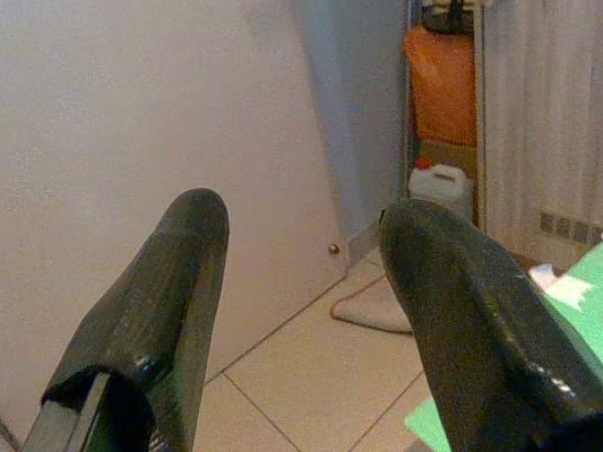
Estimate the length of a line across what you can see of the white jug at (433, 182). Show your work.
Real size ≈ 17.2 cm
Edge pixels: (412, 173), (472, 199)
Size in the image = √((472 − 412)² + (199 − 173)²) = 65 px
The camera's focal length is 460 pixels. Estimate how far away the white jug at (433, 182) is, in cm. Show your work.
Depth = focal length × real size ÷ size in the image = 460 × 17.2 ÷ 65 = 121.7 cm
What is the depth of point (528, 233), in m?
1.08
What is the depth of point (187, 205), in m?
0.09
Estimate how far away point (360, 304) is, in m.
1.16
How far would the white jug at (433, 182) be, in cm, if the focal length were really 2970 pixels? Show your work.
Depth = focal length × real size ÷ size in the image = 2970 × 17.2 ÷ 65 = 785.9 cm
